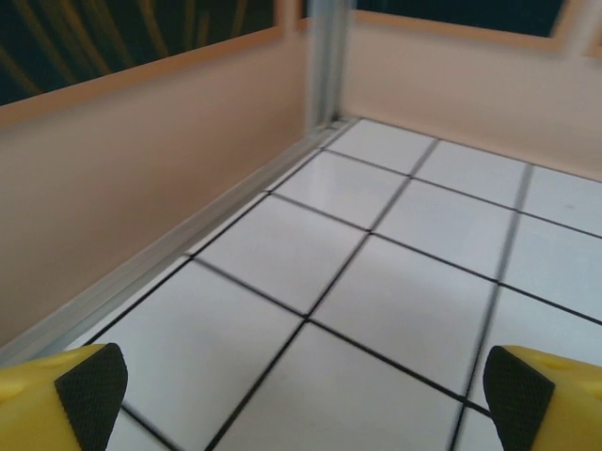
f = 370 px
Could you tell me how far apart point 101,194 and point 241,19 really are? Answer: 20.3 cm
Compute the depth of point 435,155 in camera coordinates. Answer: 40.4 cm
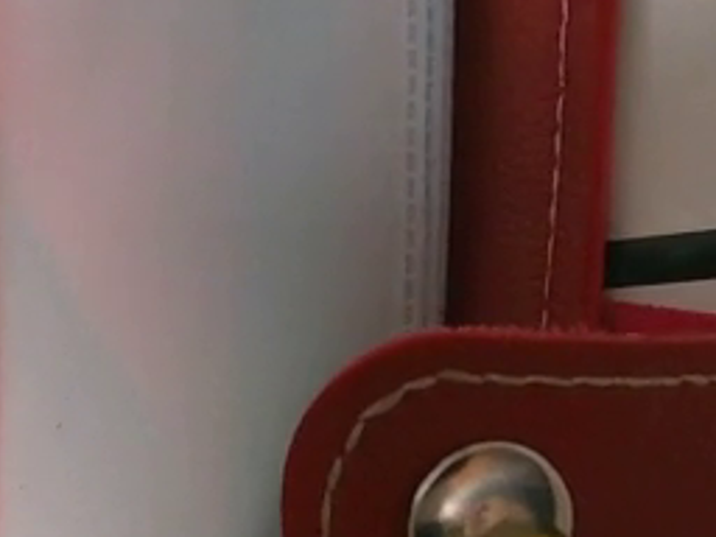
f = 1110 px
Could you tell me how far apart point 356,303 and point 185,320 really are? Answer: 1.9 cm
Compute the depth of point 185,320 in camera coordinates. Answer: 10.7 cm
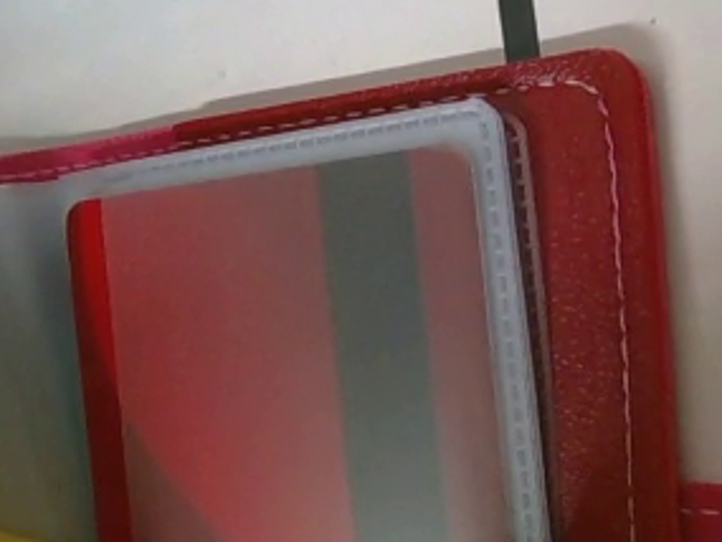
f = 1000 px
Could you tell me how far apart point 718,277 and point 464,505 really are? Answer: 3.3 cm
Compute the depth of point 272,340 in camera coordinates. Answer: 11.0 cm
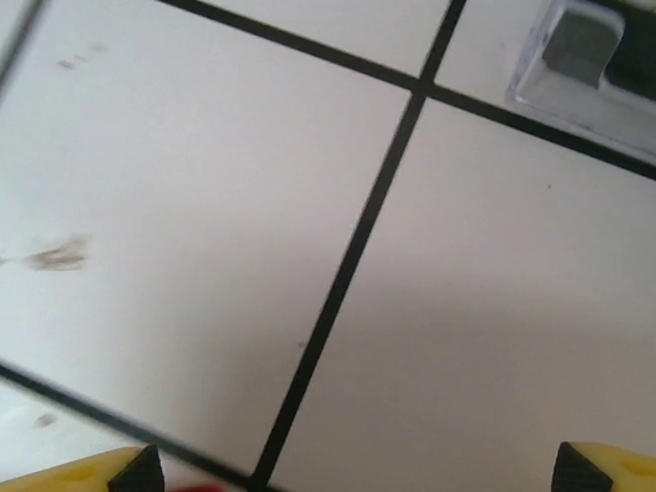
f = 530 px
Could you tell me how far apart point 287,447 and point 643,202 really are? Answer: 9.8 cm
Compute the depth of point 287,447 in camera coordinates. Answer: 11.4 cm
